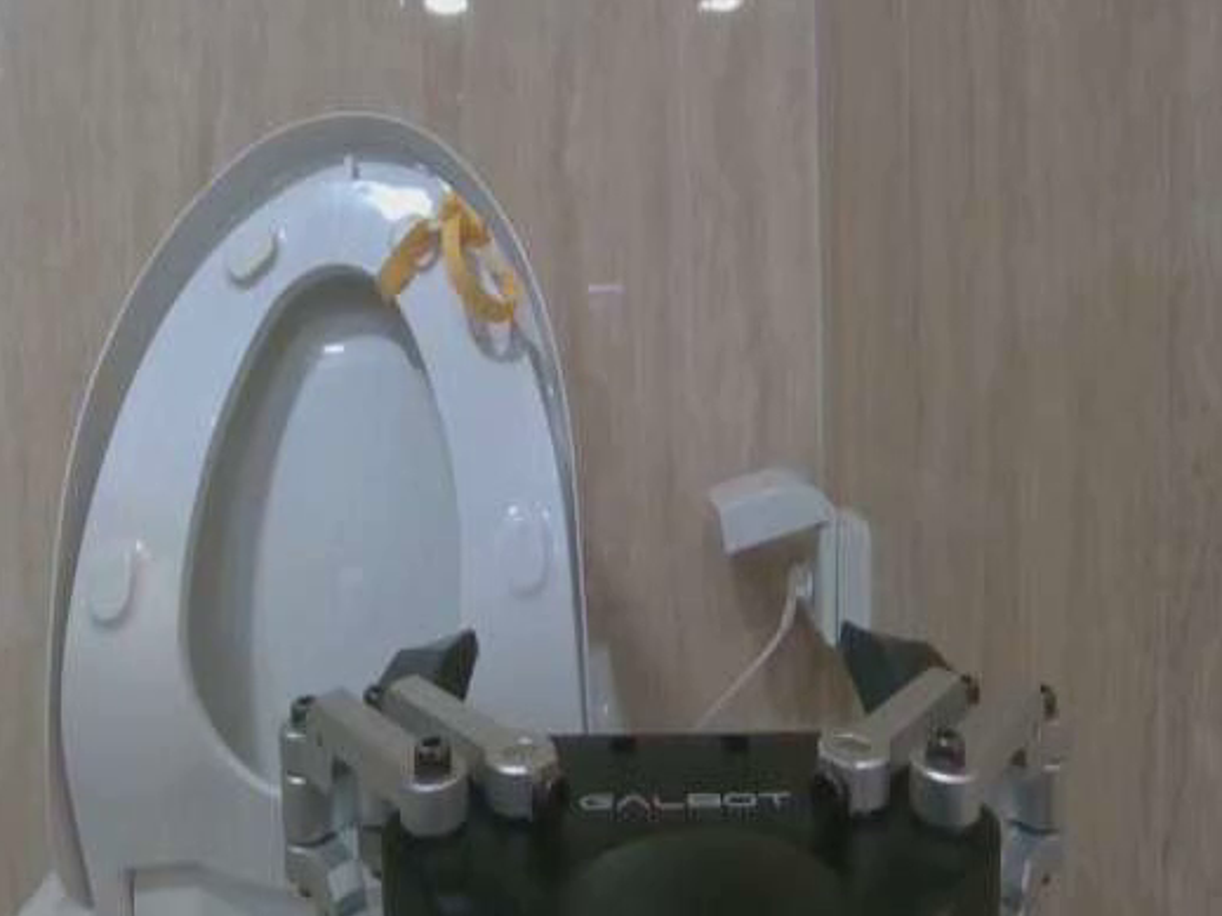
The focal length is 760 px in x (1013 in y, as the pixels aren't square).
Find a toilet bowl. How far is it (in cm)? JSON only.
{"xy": [321, 476], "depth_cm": 62.4}
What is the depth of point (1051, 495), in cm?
47.7
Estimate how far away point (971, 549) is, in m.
0.580
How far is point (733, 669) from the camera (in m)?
0.933
